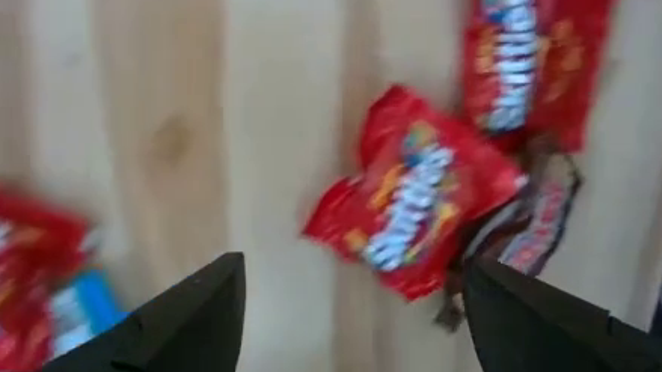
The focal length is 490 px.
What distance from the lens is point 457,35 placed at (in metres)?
0.196

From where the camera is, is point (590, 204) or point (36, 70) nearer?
point (36, 70)

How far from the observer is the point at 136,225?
0.185 metres

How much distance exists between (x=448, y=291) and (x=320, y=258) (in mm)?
56

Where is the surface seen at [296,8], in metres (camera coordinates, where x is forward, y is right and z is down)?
(0.177, -0.013, -0.065)

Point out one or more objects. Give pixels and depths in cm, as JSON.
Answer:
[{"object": "dark brown bar", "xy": [534, 223], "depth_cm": 19.8}]

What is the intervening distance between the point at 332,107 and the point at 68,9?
98 mm

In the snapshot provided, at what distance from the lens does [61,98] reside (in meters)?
0.165

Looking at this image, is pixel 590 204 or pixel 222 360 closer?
pixel 222 360

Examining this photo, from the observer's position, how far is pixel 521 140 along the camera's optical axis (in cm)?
20.7

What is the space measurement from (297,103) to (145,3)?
63 millimetres

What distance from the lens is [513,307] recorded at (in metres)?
0.085

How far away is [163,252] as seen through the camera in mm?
192

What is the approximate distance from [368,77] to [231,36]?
0.179ft

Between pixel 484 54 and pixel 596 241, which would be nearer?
pixel 484 54

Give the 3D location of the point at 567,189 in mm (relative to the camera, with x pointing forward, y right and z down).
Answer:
(204, 97, 1)

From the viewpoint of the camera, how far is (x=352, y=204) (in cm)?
18.9

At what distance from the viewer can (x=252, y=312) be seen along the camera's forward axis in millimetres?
210
